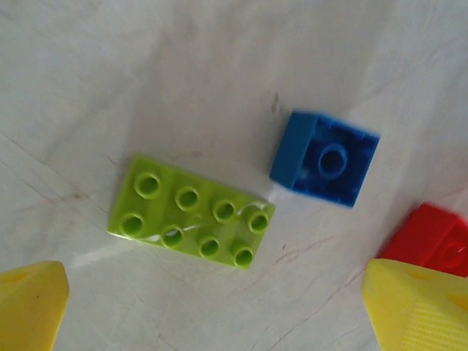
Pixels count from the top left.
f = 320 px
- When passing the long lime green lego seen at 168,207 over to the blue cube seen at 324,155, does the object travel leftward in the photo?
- No
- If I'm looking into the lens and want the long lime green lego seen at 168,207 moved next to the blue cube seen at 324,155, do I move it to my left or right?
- Left
